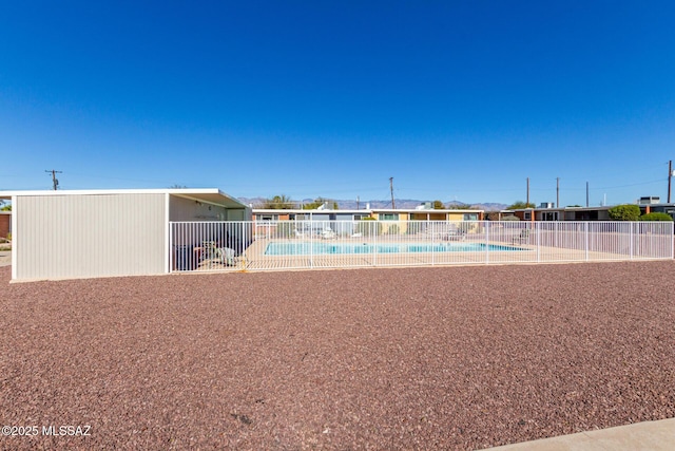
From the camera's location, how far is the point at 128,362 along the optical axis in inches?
134

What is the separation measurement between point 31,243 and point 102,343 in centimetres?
710

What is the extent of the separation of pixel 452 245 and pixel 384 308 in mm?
10598

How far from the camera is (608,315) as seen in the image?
200 inches

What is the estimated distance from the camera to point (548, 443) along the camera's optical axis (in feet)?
6.87

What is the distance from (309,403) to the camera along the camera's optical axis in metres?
2.62

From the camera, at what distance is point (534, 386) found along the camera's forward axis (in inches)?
113

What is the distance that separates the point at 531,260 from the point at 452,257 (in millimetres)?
2798

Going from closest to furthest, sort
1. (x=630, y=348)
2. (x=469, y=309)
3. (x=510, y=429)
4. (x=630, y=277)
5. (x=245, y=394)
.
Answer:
(x=510, y=429), (x=245, y=394), (x=630, y=348), (x=469, y=309), (x=630, y=277)

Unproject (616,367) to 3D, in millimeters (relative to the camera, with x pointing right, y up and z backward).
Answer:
(2875, -1456, -3248)

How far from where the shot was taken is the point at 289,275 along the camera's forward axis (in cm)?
912

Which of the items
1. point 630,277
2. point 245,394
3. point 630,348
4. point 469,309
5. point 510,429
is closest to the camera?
point 510,429

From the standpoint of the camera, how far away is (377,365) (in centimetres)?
330

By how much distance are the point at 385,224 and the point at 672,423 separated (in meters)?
12.1

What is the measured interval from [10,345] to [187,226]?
6363 millimetres

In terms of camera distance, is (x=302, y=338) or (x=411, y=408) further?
(x=302, y=338)

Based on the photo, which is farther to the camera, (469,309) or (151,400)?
(469,309)

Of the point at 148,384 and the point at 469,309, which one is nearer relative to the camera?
the point at 148,384

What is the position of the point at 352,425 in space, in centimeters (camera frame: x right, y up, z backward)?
(11, -148, -235)

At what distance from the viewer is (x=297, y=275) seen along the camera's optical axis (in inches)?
359

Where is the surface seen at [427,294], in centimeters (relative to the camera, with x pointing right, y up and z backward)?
(191, -145, -666)

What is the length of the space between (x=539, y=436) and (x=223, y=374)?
2.71 m

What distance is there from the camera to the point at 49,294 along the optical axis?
22.0 feet
